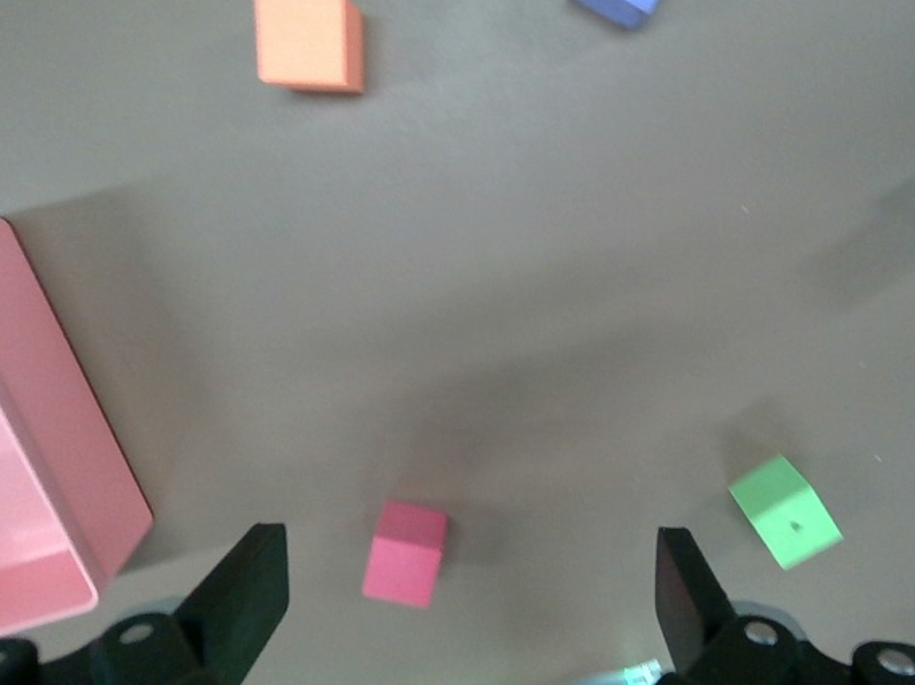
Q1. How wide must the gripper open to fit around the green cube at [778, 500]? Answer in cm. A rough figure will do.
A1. Around 6 cm across.

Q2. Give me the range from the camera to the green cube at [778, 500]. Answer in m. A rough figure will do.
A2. 0.54 m from the camera.

